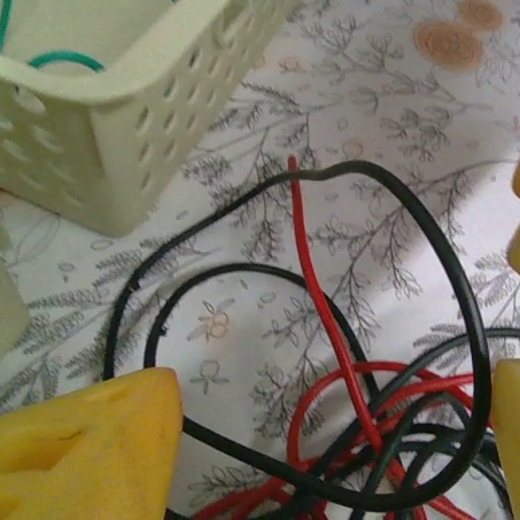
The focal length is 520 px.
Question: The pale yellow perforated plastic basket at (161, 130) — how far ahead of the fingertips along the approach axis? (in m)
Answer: 0.086 metres.

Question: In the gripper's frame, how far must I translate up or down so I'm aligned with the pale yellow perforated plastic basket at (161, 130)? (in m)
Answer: Up 0.020 metres.

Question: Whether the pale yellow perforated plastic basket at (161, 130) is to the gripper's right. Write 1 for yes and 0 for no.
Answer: 0

